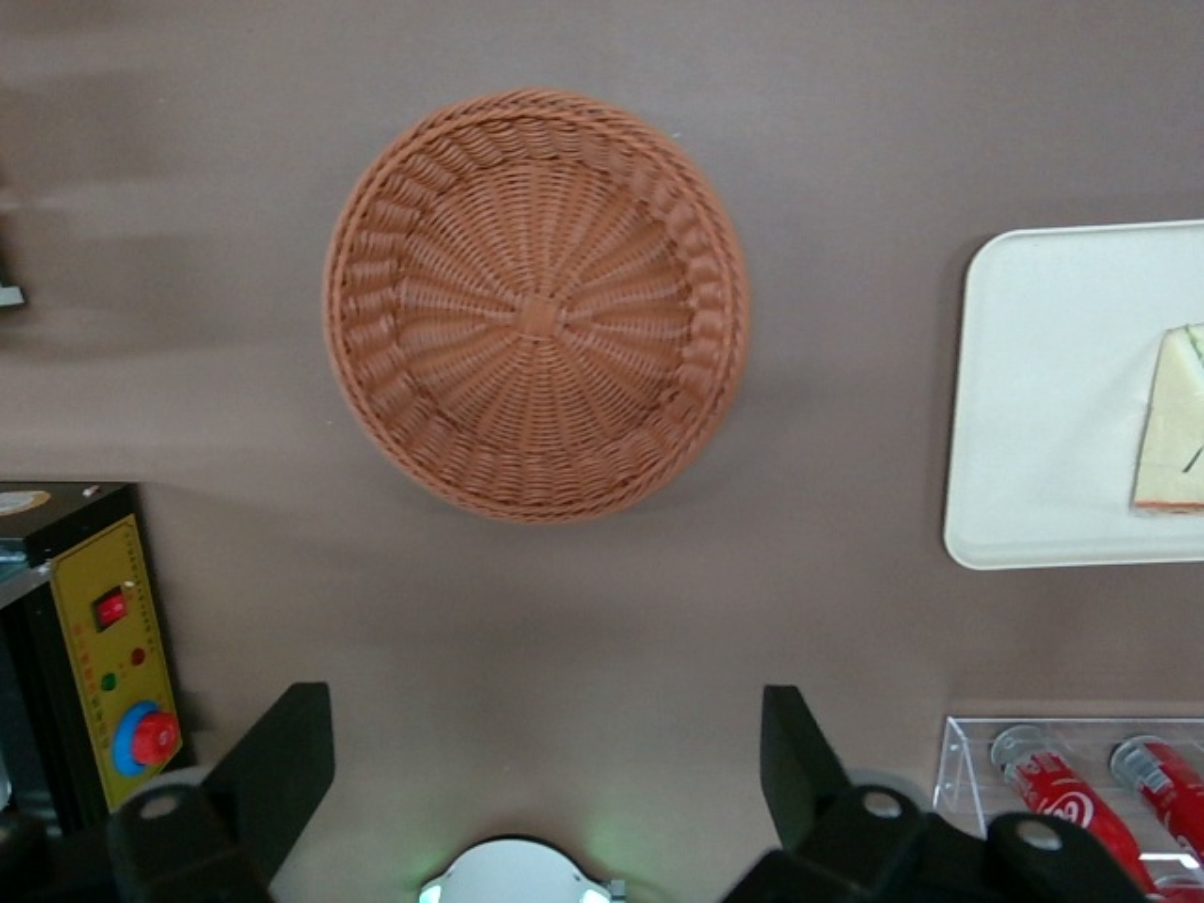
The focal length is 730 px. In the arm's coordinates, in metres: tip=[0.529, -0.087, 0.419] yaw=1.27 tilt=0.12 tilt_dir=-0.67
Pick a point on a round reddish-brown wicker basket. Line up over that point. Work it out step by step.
Round reddish-brown wicker basket: pixel (537, 283)
Going straight down, the gripper lands at: (610, 384)
Offset right in the picture ≈ -0.053 m
Offset up in the picture ≈ 0.075 m
Picture right, in the arm's axes = (cos(yaw), sin(yaw)) = (cos(1.27), sin(1.27)) = (0.296, 0.955)
Picture up, in the arm's axes = (-sin(yaw), cos(yaw)) = (-0.955, 0.296)
Move = offset right × picture right + offset up × picture up = -0.053 × (0.296, 0.955) + 0.075 × (-0.955, 0.296) = (-0.087, -0.028) m
Goal = tip + move = (0.529, -0.087) + (-0.087, -0.028) = (0.442, -0.115) m
Length of the move = √((-0.087)² + (-0.028)²) = 0.091 m
Lined up to begin with (within 0.02 m)? 0.091 ≥ 0.02, so no
